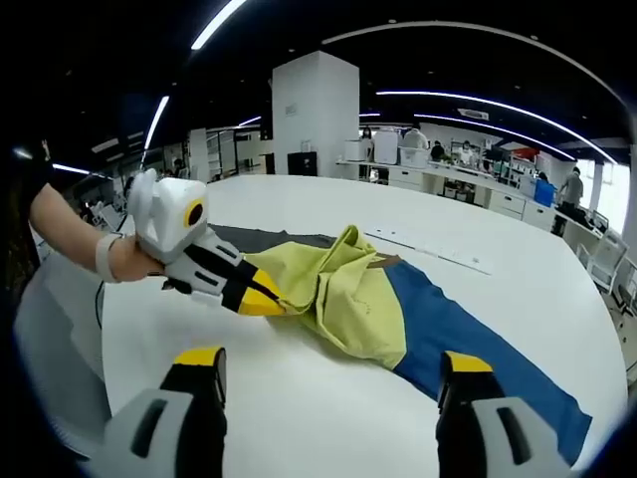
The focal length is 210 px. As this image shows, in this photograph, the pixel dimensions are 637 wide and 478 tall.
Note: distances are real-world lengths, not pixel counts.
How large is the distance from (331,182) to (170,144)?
584.0 cm

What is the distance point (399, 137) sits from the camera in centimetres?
205.9

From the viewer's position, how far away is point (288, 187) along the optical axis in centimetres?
97.4

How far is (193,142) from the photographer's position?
428.3 centimetres

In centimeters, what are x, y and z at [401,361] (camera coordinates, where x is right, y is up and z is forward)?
(7.0, -10.6, 17.8)

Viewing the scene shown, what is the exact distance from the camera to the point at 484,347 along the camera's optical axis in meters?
0.180

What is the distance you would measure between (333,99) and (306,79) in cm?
51.1

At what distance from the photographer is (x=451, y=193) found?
3839 millimetres

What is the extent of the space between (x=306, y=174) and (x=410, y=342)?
264.6 centimetres

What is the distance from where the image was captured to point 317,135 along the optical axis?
2463 mm

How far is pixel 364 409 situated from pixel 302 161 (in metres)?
2.752

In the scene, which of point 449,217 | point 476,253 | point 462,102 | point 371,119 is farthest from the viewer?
point 371,119

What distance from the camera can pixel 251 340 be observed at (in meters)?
0.214

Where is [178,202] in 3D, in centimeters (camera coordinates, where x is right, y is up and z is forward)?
(-12.8, 4.3, 13.9)

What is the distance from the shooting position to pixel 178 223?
5.66 inches

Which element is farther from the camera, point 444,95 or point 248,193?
point 444,95

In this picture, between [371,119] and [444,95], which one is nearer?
[444,95]
